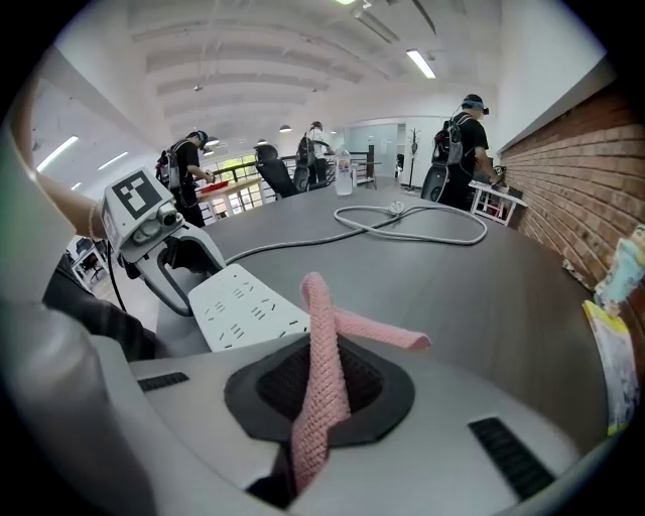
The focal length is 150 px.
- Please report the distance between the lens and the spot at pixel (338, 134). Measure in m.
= 4.614
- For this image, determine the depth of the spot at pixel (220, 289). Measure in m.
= 0.163
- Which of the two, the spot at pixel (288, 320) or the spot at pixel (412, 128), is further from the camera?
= spot at pixel (412, 128)
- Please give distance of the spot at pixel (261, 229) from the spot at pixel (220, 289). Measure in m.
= 0.249
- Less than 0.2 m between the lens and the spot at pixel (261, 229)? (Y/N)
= N
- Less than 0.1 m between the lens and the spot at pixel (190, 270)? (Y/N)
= N
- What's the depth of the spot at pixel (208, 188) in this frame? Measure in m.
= 1.580
